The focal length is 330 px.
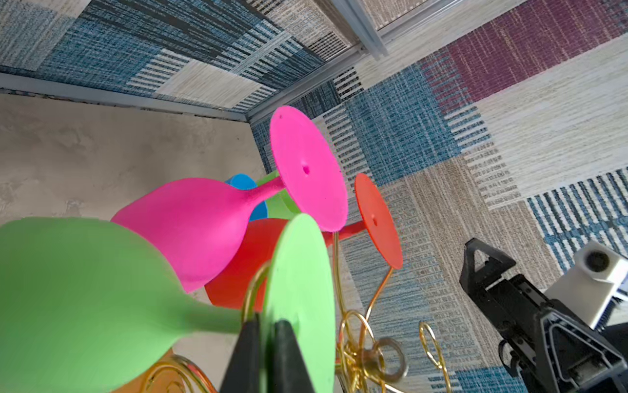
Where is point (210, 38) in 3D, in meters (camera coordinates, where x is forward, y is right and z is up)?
(0.513, -0.177, 0.251)

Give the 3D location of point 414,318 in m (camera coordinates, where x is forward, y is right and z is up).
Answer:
(0.836, 0.220, -0.255)

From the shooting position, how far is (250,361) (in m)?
0.08

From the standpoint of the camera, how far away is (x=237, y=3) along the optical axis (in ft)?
1.50

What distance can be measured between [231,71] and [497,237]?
63.8cm

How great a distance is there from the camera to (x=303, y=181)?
18.6 cm

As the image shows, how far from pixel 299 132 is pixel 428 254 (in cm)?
67.0

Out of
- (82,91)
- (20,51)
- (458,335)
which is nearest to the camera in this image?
(20,51)

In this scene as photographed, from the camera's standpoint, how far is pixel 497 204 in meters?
0.74

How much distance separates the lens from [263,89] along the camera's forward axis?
0.79 metres

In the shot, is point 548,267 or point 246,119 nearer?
point 548,267

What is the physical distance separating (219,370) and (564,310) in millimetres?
447

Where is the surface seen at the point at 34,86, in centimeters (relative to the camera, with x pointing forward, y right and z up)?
(38.9, -38.7, 14.0)

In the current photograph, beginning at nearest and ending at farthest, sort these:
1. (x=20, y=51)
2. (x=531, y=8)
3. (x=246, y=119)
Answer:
(x=20, y=51) → (x=531, y=8) → (x=246, y=119)

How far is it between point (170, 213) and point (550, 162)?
0.73m

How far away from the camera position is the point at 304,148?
20.5 cm

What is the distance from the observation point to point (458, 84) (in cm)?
73.8

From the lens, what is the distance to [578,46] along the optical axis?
65.9 cm

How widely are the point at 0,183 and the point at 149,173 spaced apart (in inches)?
8.09

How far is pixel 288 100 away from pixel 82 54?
1.722 feet

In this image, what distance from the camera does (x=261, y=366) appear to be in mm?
82

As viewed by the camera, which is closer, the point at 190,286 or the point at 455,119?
the point at 190,286
